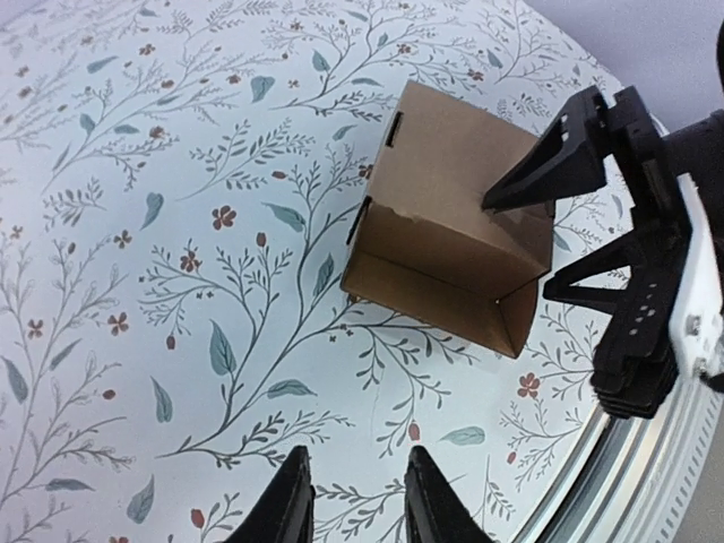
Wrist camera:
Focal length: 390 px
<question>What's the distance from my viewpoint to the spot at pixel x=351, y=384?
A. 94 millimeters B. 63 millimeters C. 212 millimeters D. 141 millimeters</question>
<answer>C.</answer>
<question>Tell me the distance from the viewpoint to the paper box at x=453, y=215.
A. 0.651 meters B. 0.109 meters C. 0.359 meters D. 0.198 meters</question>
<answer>D.</answer>
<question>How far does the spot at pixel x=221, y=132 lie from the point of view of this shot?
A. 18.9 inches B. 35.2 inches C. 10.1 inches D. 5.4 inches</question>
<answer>C.</answer>
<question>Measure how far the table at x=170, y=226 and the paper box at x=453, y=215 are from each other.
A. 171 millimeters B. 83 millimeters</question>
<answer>A.</answer>
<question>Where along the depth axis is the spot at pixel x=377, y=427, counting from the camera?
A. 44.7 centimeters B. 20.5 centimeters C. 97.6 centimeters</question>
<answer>B.</answer>
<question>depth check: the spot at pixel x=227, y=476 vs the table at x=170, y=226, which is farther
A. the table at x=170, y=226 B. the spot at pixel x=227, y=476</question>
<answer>A.</answer>
